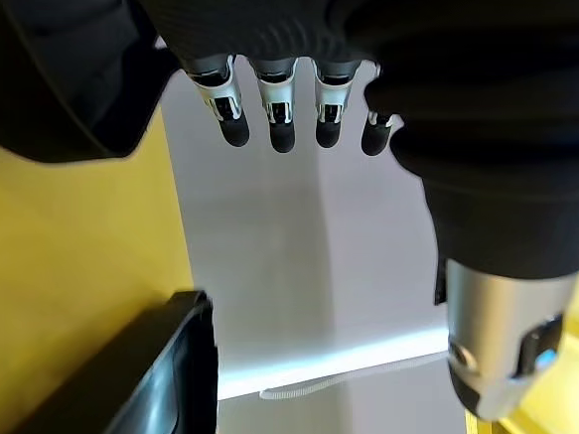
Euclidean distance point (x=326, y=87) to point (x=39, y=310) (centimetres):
15.6
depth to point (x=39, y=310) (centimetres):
11.9
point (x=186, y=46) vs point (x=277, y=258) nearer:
point (x=186, y=46)
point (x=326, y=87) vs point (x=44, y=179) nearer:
point (x=44, y=179)
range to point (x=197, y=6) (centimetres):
7.1
